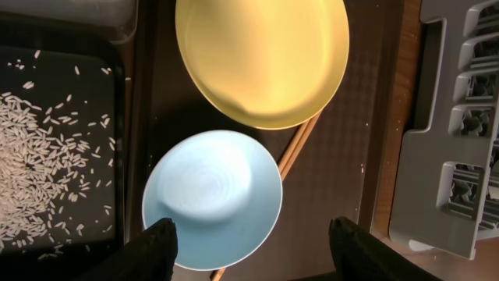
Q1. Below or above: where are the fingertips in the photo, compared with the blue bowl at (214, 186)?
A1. Below.

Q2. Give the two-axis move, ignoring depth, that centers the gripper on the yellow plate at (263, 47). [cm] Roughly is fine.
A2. 1 cm to the right and 4 cm up.

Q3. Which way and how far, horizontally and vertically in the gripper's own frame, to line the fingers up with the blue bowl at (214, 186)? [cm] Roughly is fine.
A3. 4 cm to the left and 8 cm down.

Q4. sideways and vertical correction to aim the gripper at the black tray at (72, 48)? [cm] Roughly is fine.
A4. 14 cm to the left and 5 cm up.

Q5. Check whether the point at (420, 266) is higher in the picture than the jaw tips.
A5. No.

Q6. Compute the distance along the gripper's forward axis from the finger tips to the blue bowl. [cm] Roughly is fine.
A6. 14 cm.

